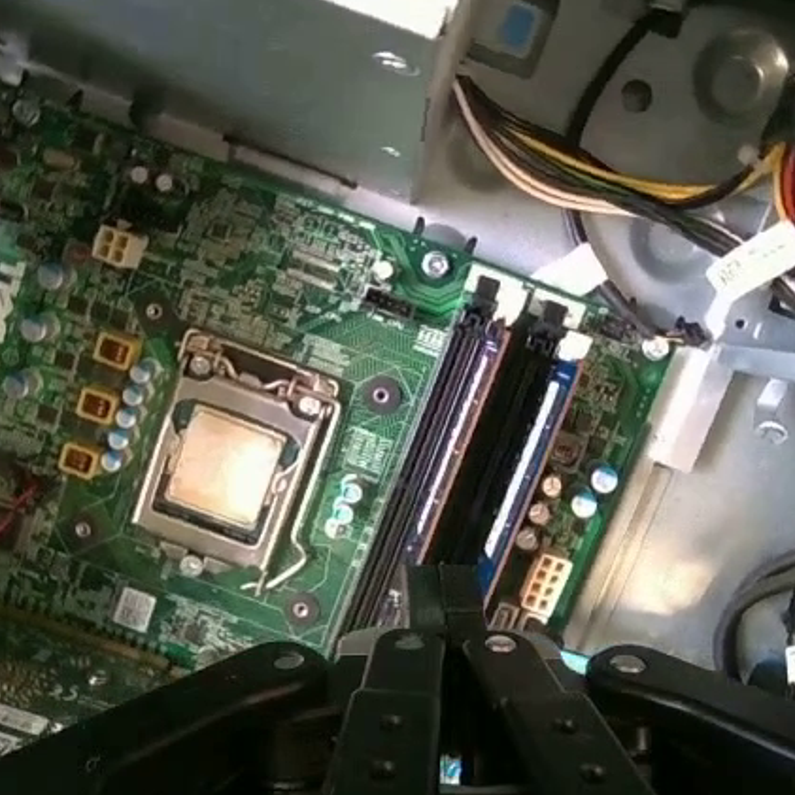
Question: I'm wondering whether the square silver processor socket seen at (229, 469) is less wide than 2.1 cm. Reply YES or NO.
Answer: NO

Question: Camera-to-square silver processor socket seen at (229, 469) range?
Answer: 23.2 cm or so.

